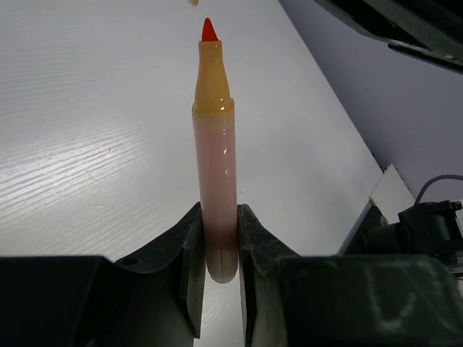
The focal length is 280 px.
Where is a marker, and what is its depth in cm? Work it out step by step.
Location: (213, 106)
Edge pixels: (196, 151), (234, 150)
Size in pixels = √((234 - 196)² + (151 - 150)²) = 38 px
True size ≈ 1.3 cm
Depth = focal length × true size / size in pixels = 280 × 1.3 / 38 = 9.6 cm
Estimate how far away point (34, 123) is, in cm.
23.9
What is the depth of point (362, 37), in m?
0.63
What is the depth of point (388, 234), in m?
0.44
